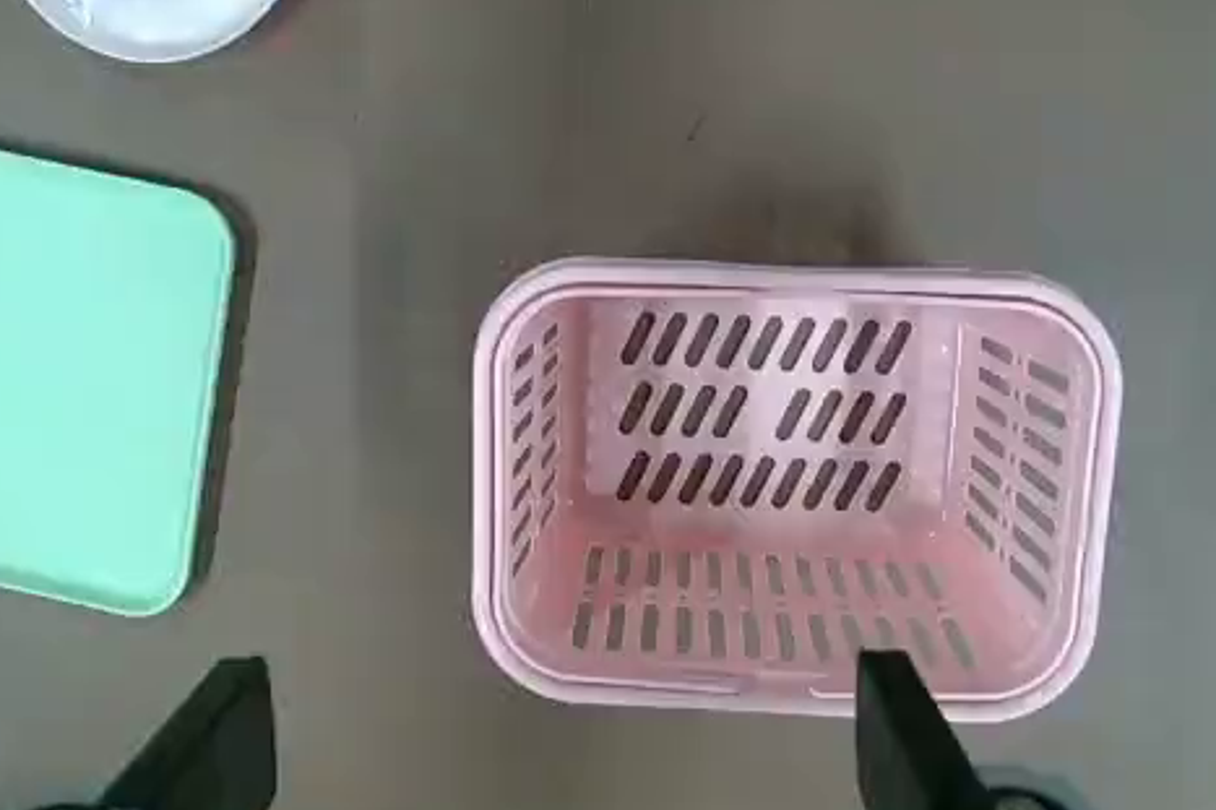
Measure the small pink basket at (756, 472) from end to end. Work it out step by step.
Real size ≈ 27.5 cm
Opposite edges: (475, 475), (1108, 503)
Size in pixels = √((1108 − 475)² + (503 − 475)²) = 634 px
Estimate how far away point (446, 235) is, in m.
0.580
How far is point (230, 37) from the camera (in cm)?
55.6
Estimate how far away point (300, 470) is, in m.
0.606
